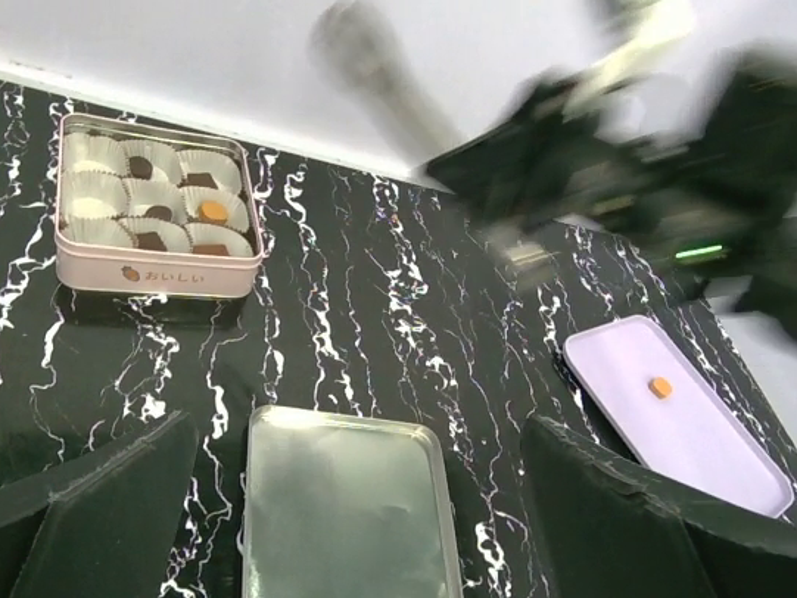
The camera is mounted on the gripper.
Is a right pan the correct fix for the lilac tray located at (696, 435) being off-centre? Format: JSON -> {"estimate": "yes"}
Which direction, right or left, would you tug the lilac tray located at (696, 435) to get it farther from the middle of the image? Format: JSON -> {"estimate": "right"}
